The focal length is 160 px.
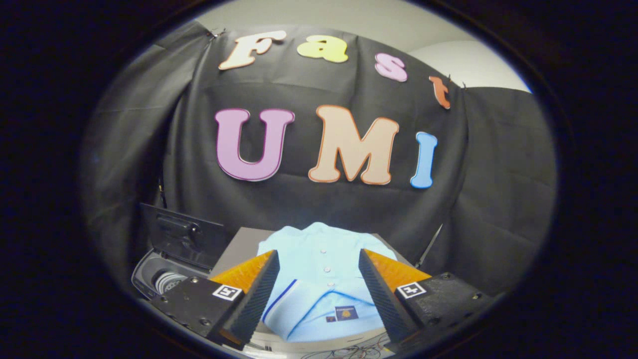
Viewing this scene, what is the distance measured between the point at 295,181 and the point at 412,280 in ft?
1.712

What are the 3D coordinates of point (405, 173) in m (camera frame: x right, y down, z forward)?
(0.359, -0.064, 0.647)

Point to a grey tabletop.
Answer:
[238,247]

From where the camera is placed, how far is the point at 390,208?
0.668 m

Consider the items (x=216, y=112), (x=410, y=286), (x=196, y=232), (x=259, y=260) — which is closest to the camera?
(x=410, y=286)

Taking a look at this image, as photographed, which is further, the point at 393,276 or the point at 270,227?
the point at 270,227

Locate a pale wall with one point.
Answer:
[463,60]

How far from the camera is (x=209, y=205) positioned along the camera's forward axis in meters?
0.538

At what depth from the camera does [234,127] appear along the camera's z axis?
48.3 cm

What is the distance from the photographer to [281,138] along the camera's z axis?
52.3 cm

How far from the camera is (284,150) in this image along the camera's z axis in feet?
1.760

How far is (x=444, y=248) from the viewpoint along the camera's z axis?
792 millimetres

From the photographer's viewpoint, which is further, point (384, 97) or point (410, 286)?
point (384, 97)

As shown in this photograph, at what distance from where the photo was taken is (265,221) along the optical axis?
0.582 m

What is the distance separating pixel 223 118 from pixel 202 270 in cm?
60.1

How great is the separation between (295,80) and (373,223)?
0.738 m

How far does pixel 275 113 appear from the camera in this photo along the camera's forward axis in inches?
19.60

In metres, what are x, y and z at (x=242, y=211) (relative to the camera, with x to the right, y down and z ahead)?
(-0.306, 0.112, 0.562)

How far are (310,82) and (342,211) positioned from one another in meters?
0.587
